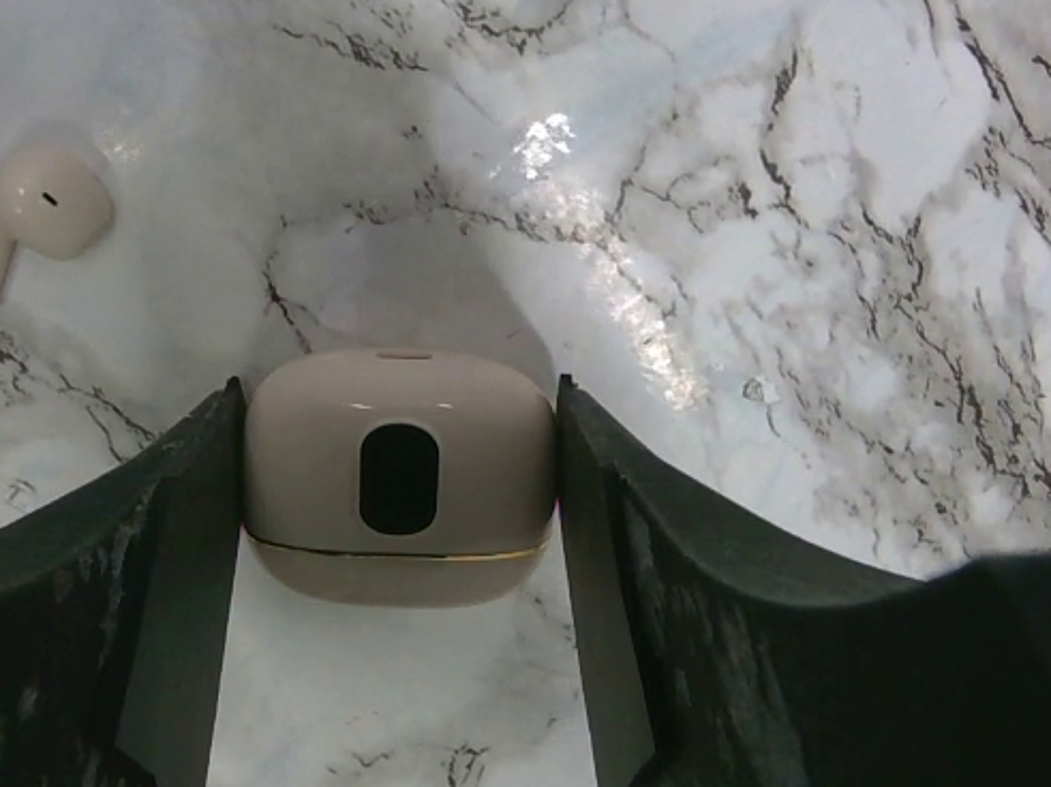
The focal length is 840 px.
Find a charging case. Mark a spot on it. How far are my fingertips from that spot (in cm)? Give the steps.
Where the fingertips would meet: at (403, 410), depth: about 14.9 cm
Charging case: at (401, 477), depth: about 13.3 cm
Ahead = object depth - fingertip depth = 13.3 - 14.9 = -1.6 cm
Right of the fingertips: about 0.0 cm
Down from the fingertips: about 0.9 cm
Straight-line distance = sqrt(ahead^2 + right^2 + down^2) = sqrt((-1.6)^2 + 0.0^2 + 0.9^2) = 1.8 cm
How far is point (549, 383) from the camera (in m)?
0.157
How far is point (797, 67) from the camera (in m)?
0.144
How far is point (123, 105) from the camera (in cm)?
13.7
